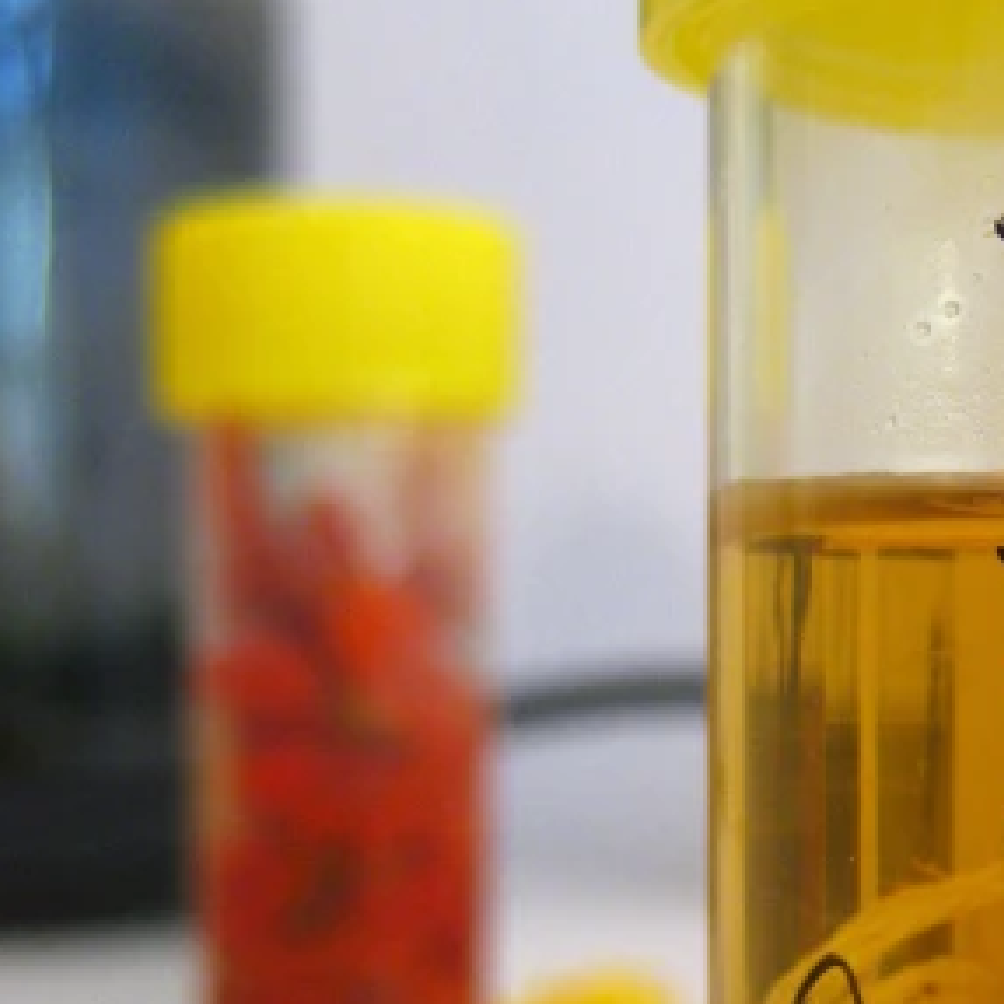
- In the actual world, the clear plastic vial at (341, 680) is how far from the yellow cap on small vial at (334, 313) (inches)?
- 1.2 inches.
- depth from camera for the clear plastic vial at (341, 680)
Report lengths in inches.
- 11.1 inches.
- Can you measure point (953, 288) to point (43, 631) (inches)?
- 9.7 inches.
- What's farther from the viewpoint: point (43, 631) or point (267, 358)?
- Point (43, 631).
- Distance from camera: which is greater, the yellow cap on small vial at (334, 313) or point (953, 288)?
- The yellow cap on small vial at (334, 313).
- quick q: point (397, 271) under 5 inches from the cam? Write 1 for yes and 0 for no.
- 0
